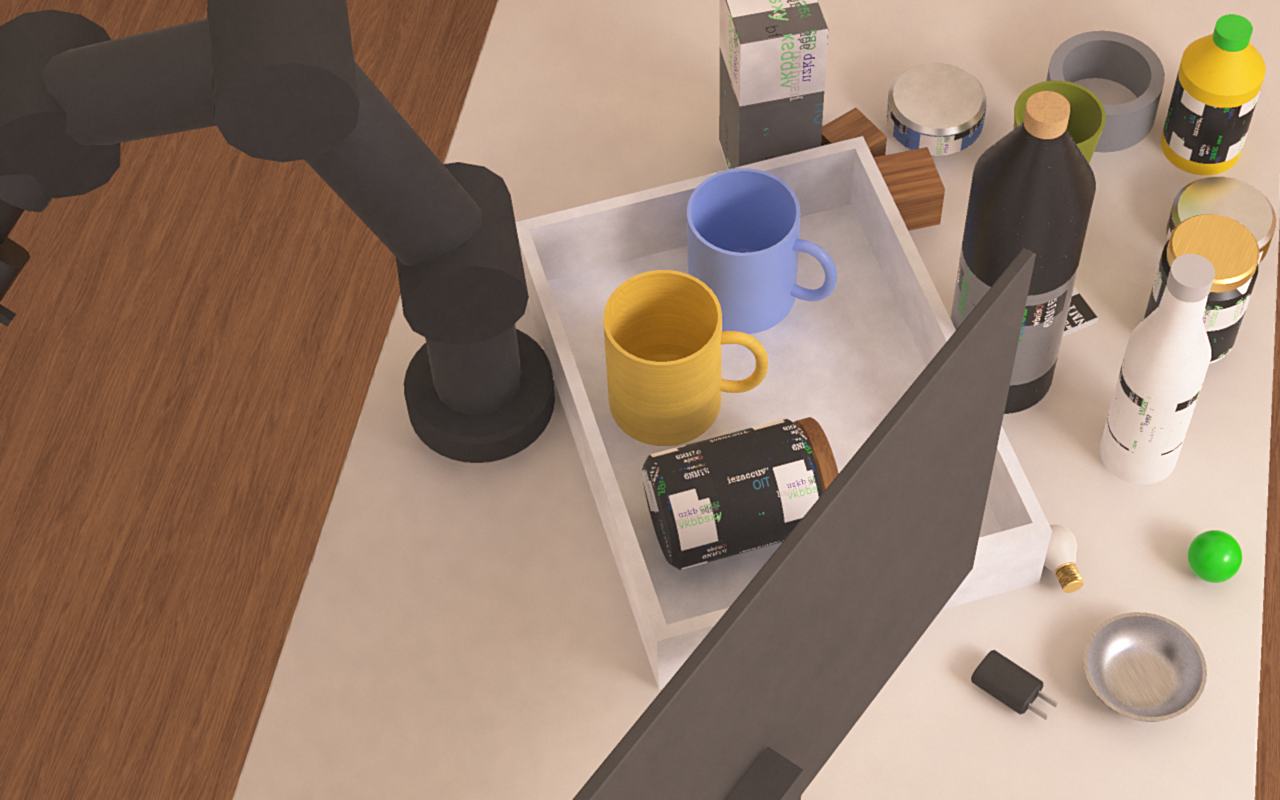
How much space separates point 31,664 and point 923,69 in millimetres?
1383

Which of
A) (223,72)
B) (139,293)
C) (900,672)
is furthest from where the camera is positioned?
(139,293)

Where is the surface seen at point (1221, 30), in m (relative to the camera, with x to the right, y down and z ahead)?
(0.472, -0.300, 1.732)

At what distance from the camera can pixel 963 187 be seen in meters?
1.832

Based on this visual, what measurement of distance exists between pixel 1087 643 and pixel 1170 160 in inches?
19.59

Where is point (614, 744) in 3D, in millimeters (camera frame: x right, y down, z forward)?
(-18, 249, 1545)

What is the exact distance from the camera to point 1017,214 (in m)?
1.506

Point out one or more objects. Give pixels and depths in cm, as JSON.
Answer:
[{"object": "block", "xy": [914, 186], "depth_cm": 177.2}]

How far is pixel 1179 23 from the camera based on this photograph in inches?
76.16

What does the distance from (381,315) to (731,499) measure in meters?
1.412

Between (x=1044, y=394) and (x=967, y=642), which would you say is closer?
(x=967, y=642)

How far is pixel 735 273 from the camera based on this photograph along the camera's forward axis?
1681mm

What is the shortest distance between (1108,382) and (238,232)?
62.88 inches

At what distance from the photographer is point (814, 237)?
1.802 metres

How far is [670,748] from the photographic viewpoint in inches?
42.36

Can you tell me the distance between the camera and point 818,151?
176.1 cm

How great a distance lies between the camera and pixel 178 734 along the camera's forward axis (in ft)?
8.366

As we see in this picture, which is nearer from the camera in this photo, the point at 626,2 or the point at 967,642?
the point at 967,642
